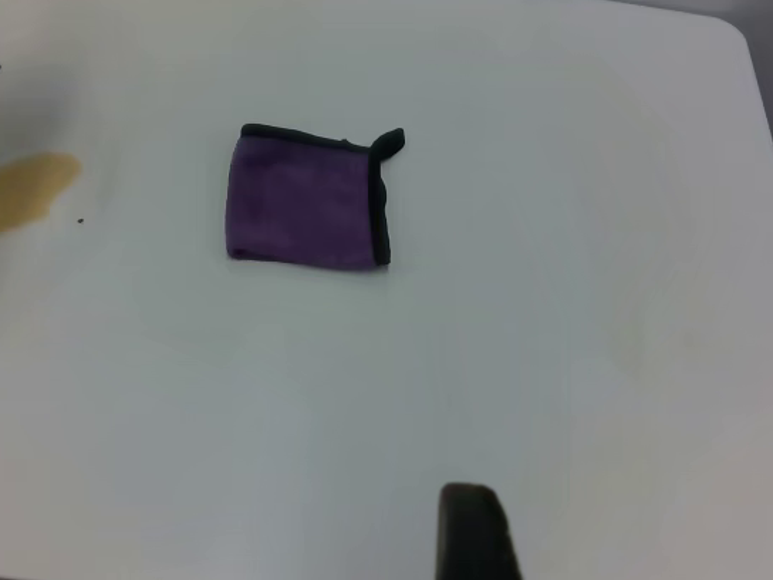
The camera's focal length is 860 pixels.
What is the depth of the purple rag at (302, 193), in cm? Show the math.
Physical size ≈ 11.2 cm
Opposite edges: (227, 187), (386, 201)
Size in pixels = √((386 − 227)² + (201 − 187)²) = 160 px
Depth = focal length × physical size ÷ size in pixels = 860 × 11.2 ÷ 160 = 60.2 cm
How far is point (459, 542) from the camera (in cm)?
10.6
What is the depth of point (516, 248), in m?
0.61
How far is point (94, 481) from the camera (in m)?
0.49
